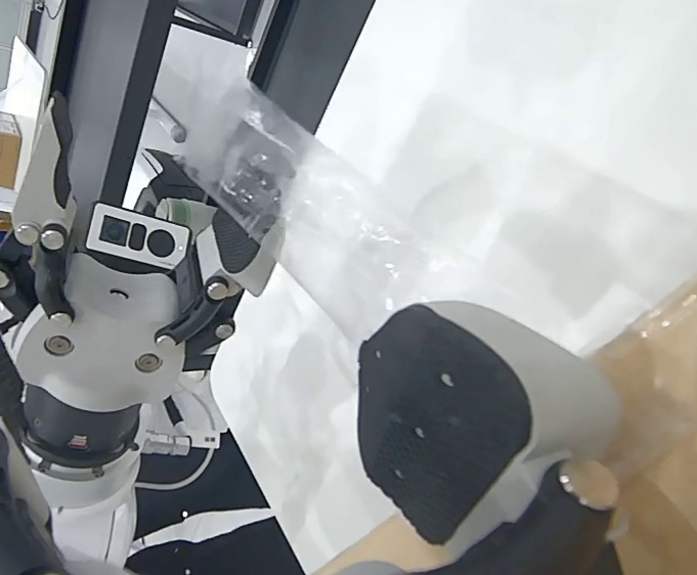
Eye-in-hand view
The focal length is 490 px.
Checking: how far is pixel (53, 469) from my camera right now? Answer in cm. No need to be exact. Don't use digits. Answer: twenty-two centimetres
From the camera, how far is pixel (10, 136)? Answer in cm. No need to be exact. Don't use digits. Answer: one hundred twenty-seven centimetres
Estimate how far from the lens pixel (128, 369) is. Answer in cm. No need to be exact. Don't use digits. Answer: twenty-one centimetres
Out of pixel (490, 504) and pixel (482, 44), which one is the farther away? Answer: pixel (482, 44)
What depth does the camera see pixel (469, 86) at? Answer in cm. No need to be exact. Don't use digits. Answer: thirty-one centimetres
